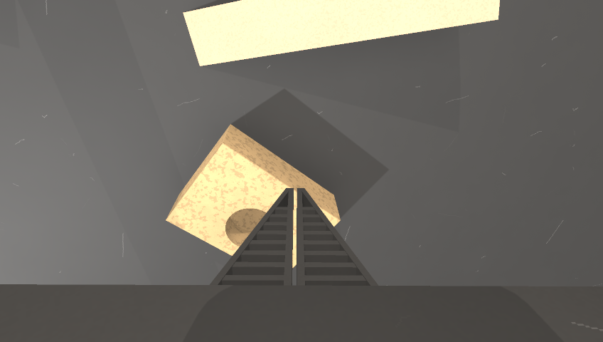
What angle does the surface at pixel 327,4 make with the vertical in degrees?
74 degrees

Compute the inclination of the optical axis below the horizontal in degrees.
62 degrees

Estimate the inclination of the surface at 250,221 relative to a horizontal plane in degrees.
0 degrees

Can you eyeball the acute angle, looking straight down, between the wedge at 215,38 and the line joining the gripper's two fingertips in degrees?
11 degrees

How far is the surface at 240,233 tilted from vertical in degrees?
0 degrees

